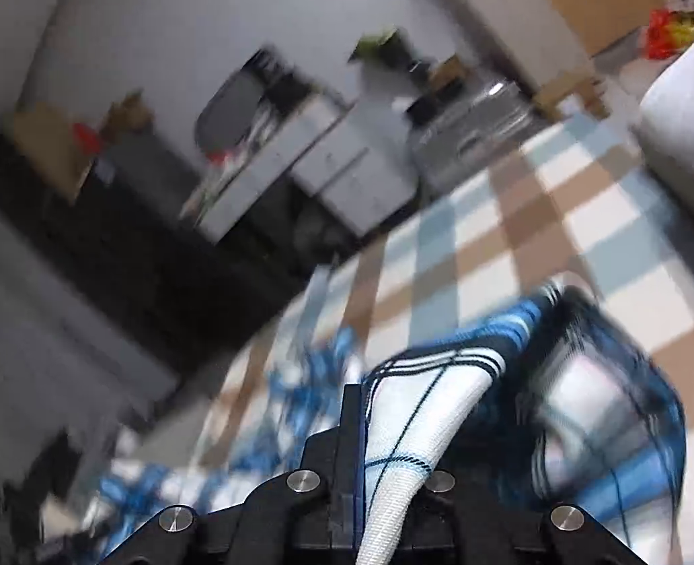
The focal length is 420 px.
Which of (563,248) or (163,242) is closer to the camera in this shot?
(563,248)

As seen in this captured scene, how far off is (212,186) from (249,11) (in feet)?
2.936

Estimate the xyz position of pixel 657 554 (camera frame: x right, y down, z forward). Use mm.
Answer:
(112, 101, 93)

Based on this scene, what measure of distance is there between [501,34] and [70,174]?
8.225 feet

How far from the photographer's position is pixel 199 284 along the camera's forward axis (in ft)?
7.168

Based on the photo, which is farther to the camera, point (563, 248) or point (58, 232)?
point (58, 232)

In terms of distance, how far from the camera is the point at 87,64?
1.906 metres

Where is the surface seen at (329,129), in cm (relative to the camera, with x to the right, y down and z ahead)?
(-7.2, -58.7, 151.2)

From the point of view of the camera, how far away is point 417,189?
1.616 m

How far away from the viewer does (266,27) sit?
169.6 centimetres

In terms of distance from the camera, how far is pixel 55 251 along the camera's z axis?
8.014 ft

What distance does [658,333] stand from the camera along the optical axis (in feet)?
0.601

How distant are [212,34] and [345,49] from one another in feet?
2.316

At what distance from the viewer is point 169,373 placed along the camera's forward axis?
285.2 cm

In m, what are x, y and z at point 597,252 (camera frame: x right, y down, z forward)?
(0.182, -0.022, 0.260)

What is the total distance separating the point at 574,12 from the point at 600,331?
196.5 centimetres

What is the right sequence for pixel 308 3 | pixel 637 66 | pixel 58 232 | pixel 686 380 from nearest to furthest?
pixel 686 380
pixel 637 66
pixel 308 3
pixel 58 232

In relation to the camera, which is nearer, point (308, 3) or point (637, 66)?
point (637, 66)

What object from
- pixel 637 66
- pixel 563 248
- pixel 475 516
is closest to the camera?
pixel 475 516

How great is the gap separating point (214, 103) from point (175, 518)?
2168mm

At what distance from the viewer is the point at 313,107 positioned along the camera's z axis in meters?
1.485

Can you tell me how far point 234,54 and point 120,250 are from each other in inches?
51.21

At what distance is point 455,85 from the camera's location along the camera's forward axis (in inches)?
53.91
